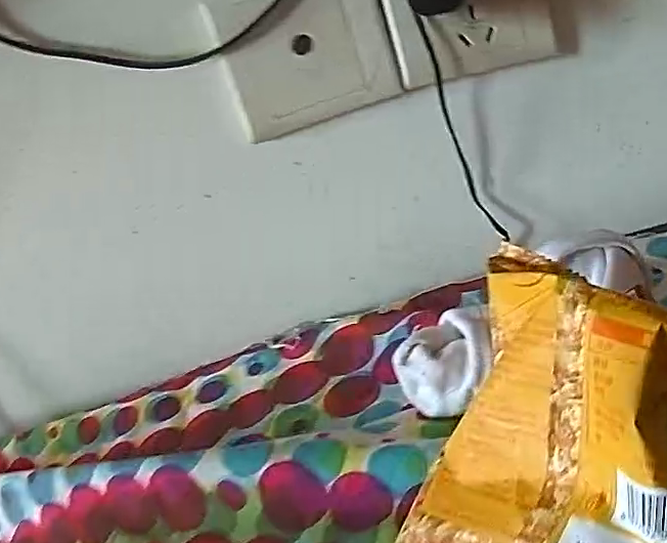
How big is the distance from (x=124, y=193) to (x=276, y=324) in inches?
4.92

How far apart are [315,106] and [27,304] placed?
0.225 m

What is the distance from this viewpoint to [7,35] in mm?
311

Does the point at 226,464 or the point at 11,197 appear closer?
the point at 226,464

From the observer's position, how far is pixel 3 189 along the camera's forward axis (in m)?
0.350

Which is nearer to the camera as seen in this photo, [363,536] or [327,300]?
[363,536]

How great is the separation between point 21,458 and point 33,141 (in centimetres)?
20.0

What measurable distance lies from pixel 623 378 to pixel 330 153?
0.744ft

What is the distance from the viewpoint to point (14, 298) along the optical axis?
0.381 metres

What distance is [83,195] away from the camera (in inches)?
13.93

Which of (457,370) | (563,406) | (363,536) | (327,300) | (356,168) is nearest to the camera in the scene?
(563,406)

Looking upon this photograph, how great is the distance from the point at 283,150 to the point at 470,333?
0.153 m

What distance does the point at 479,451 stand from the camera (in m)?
0.209

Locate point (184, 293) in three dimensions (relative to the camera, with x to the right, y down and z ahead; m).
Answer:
(-0.092, 0.011, 0.382)

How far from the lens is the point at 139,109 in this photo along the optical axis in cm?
33.4

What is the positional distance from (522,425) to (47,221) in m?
0.302

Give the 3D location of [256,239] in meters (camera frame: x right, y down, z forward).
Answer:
(-0.046, -0.019, 0.369)

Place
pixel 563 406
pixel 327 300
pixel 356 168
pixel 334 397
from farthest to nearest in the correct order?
pixel 327 300 > pixel 356 168 > pixel 334 397 > pixel 563 406

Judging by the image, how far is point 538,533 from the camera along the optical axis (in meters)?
0.177

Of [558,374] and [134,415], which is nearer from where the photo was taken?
[558,374]

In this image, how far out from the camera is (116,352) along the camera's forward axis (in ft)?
1.309

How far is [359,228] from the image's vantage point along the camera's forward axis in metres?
0.366

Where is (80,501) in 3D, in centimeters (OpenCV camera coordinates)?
(-14.0, 11.2, 29.9)
